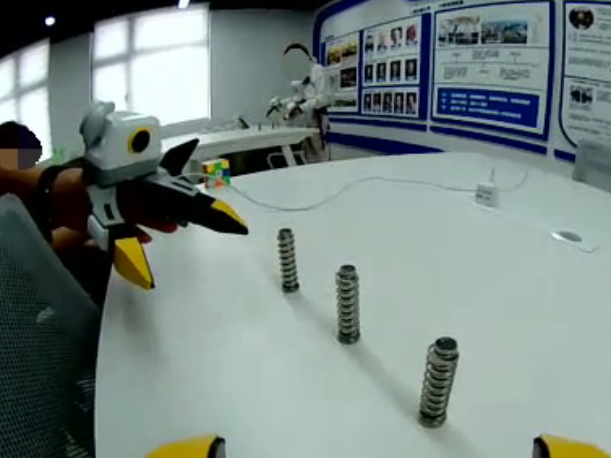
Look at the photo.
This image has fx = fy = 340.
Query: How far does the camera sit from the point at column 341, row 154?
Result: about 441.3 centimetres
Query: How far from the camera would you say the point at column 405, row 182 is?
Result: about 70.2 centimetres
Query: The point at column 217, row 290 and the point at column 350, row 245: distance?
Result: about 16.5 centimetres
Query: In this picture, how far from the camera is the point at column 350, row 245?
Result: about 40.4 centimetres
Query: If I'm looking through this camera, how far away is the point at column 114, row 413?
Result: about 18.5 centimetres
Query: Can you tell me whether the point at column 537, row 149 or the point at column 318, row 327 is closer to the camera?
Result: the point at column 318, row 327
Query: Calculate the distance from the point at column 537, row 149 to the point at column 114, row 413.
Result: about 250.8 centimetres
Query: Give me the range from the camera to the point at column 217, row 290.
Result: about 32.8 centimetres
